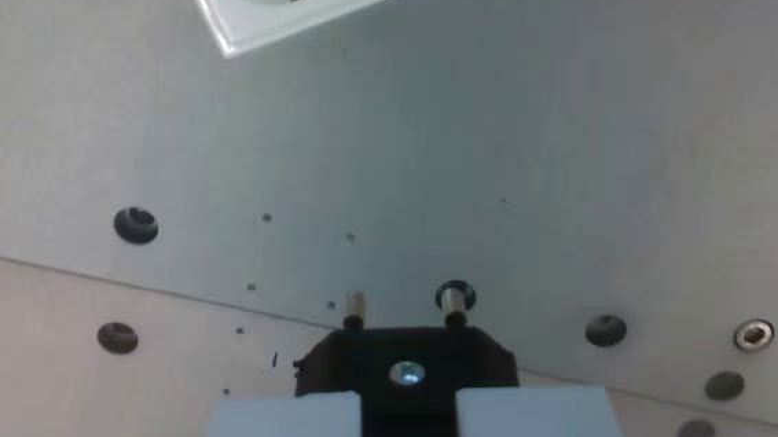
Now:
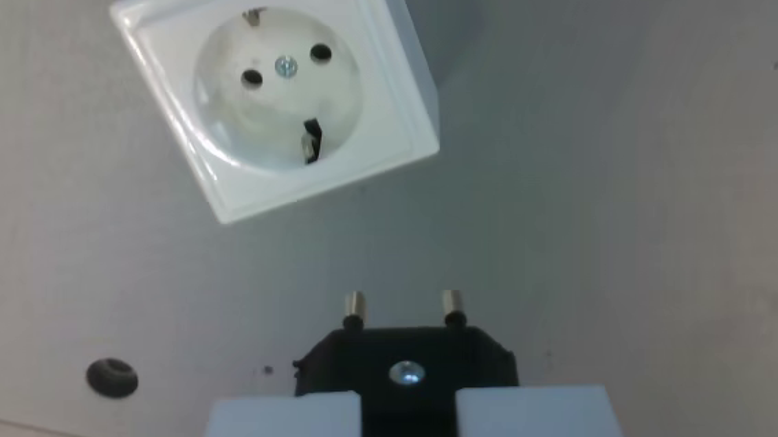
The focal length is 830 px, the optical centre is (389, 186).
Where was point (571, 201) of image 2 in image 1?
[517, 61]
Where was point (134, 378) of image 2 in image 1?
[154, 225]
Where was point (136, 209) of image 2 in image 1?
[154, 71]
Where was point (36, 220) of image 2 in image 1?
[71, 82]
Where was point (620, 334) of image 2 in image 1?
[563, 182]
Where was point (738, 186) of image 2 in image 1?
[657, 46]
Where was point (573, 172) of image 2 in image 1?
[519, 35]
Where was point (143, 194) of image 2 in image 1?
[160, 58]
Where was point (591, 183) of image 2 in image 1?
[534, 45]
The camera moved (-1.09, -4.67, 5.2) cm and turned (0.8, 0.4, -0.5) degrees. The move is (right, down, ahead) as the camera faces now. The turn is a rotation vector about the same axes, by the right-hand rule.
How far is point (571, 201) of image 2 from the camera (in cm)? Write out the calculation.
Match in image 1: (517, 61)
Lens distortion: small
With the camera's turn undone = (517, 61) rotated by (-0.8, -0.4, 0.5) degrees = (512, 74)
Parallax in y = 74 - 201 = -127 px
Pixels from centre = 74 - 186 = -112 px
Depth = (focal length * move down - pixels from centre * move ahead) / parallax = (830 * (-4.67) - (-112) * 5.2) / (-127) = (-3876.1 - (-582.4)) / (-127) = -3293.7 / (-127) = 25.9 cm
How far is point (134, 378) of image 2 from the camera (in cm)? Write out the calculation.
Match in image 1: (154, 225)
Lens distortion: small
With the camera's turn undone = (154, 225) rotated by (-0.8, -0.4, 0.5) degrees = (147, 235)
Parallax in y = 235 - 378 = -143 px
Pixels from centre = 235 - 186 = 49 px
Depth = (focal length * move down - pixels from centre * move ahead) / parallax = (830 * (-4.67) - 49 * 5.2) / (-143) = (-3876.1 - 254.8) / (-143) = -4130.9 / (-143) = 28.9 cm
